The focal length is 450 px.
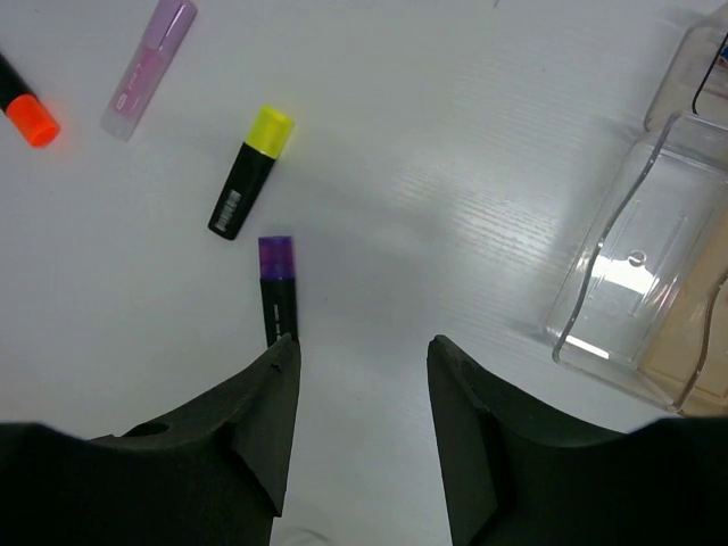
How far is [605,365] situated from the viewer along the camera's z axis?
13.10 inches

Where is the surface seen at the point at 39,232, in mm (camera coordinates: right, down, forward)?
(-286, -39, 380)

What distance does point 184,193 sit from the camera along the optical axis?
1.171 feet

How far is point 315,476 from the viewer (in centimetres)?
37.9

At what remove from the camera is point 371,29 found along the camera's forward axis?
319 millimetres

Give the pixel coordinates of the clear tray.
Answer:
(636, 250)

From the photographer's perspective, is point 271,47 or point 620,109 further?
point 271,47

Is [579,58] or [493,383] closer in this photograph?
[493,383]

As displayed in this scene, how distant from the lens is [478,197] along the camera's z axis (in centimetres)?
32.7

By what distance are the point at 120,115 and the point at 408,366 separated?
30.4 centimetres

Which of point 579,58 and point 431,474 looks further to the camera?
point 431,474

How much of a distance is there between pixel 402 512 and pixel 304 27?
0.391 metres

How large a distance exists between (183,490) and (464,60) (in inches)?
12.92

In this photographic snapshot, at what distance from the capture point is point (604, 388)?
13.27 inches

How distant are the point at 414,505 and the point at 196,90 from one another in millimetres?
377

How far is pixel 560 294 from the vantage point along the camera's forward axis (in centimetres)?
33.0

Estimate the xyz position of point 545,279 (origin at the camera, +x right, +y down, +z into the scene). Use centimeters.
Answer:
(12.8, 0.1, 33.0)

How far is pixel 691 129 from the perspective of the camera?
0.298m
